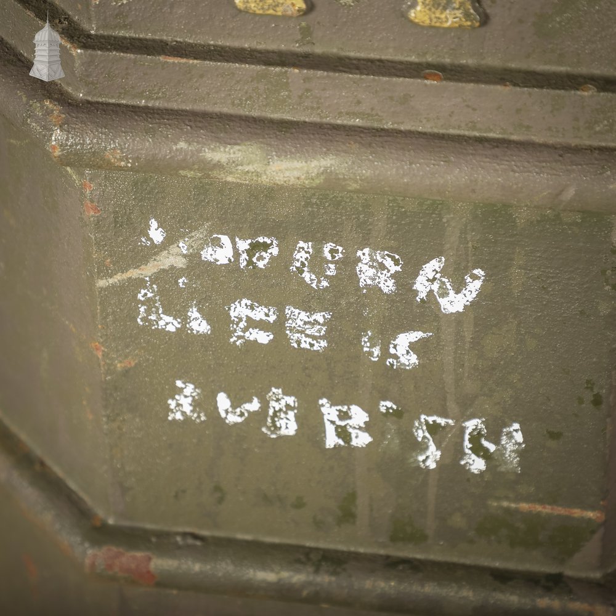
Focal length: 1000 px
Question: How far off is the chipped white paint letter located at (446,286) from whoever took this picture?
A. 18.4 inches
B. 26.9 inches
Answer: B.

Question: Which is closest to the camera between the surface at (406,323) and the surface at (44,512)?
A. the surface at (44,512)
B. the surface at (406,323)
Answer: B.

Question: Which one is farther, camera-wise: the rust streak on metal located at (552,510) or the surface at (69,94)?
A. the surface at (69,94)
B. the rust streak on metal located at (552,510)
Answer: B.

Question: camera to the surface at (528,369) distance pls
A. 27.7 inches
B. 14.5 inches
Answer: A.

